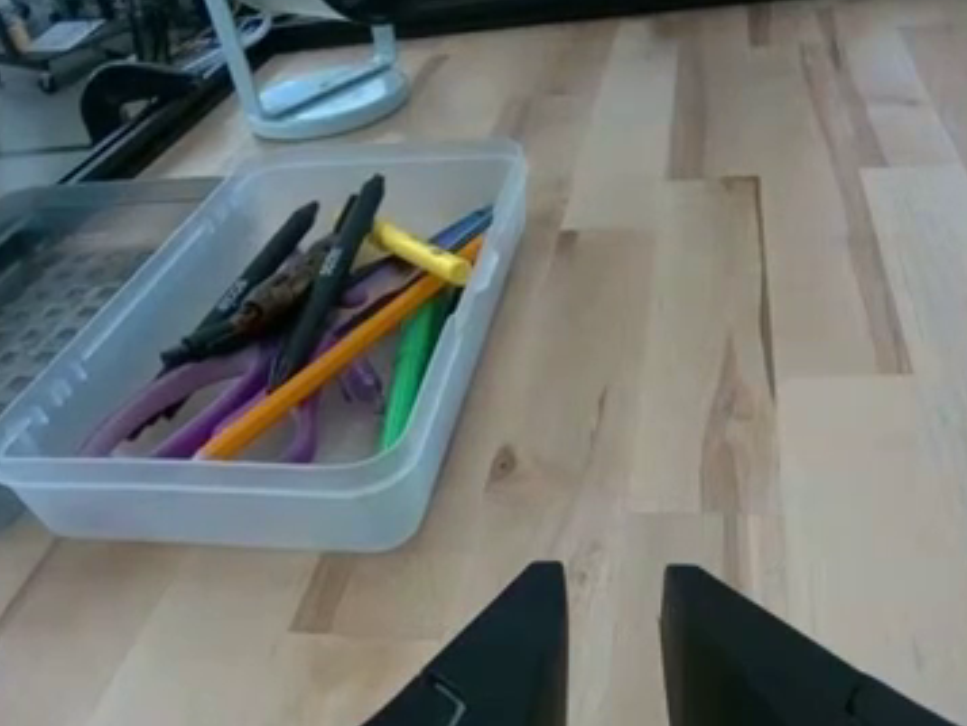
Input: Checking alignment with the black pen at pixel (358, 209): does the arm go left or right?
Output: Left.
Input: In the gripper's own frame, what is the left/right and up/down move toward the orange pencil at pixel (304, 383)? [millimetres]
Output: 87 mm left, then 25 mm down.
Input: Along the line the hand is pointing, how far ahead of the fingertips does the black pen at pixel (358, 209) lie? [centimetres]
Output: Around 26.3 cm.
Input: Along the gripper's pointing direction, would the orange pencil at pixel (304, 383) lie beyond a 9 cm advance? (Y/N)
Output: Y.
